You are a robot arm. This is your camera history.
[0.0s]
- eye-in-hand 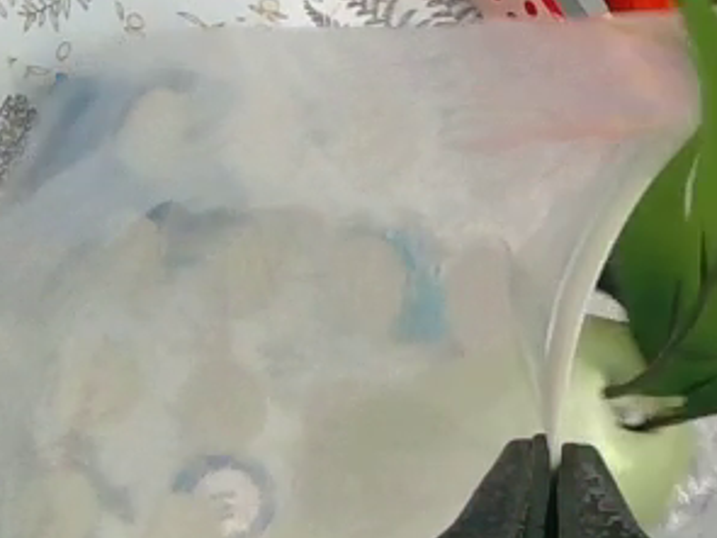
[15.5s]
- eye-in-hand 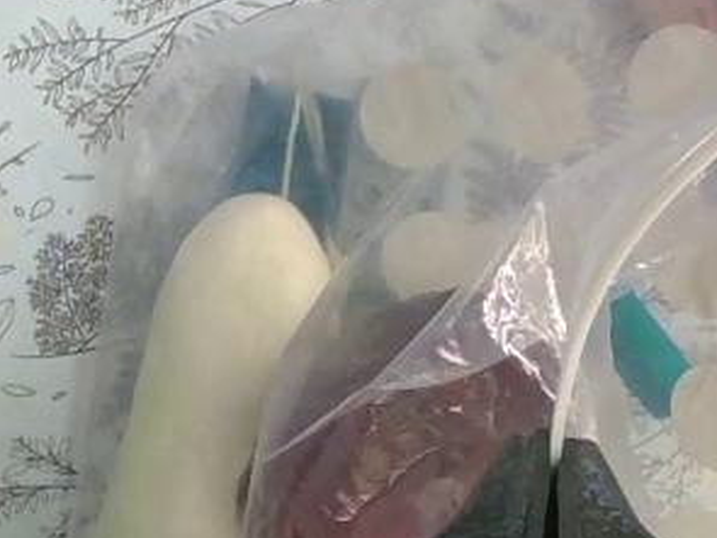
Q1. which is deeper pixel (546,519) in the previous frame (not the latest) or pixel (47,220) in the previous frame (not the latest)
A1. Pixel (47,220) in the previous frame (not the latest)

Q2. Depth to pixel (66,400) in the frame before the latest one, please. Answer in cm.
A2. 36.9 cm

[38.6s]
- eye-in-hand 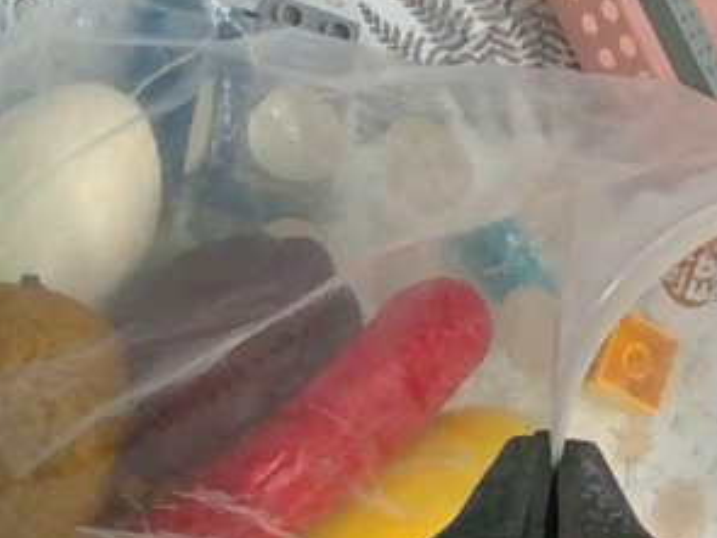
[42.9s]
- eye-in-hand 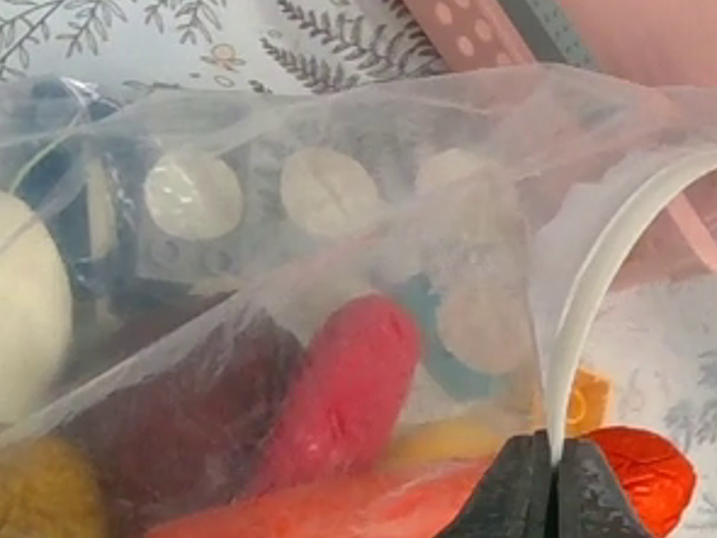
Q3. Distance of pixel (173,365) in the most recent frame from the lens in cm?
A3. 30.2 cm

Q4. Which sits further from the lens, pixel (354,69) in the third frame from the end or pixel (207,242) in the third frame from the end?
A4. Pixel (354,69) in the third frame from the end

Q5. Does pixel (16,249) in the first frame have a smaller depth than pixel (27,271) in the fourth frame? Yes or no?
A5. No

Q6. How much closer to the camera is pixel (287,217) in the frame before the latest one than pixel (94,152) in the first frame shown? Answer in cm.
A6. 7.5 cm

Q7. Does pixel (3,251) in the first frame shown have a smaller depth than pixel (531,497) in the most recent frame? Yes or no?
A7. No

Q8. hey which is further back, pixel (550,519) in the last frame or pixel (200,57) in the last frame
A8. Pixel (200,57) in the last frame

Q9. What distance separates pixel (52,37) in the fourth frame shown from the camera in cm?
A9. 37.8 cm

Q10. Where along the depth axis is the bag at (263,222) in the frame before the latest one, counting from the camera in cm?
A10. 33.1 cm

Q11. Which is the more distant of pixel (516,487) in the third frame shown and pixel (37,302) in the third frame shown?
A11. Pixel (37,302) in the third frame shown

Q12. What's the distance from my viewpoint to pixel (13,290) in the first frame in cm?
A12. 39.2 cm

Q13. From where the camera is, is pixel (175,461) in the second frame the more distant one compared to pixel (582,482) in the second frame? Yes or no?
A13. Yes

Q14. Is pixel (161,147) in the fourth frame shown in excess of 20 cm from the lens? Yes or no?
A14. Yes

